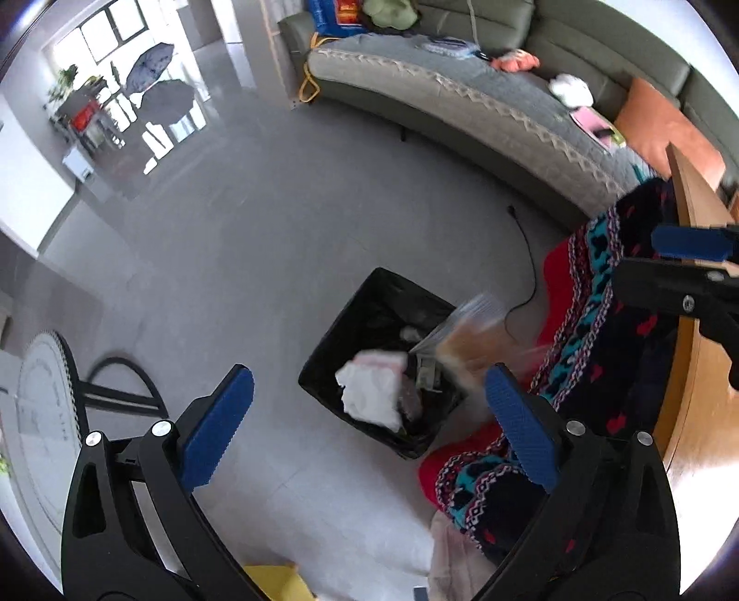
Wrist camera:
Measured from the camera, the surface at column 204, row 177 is 119 centimetres away.
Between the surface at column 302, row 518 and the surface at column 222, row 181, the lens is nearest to the surface at column 302, row 518.
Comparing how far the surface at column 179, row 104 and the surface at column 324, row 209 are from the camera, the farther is the surface at column 179, row 104.
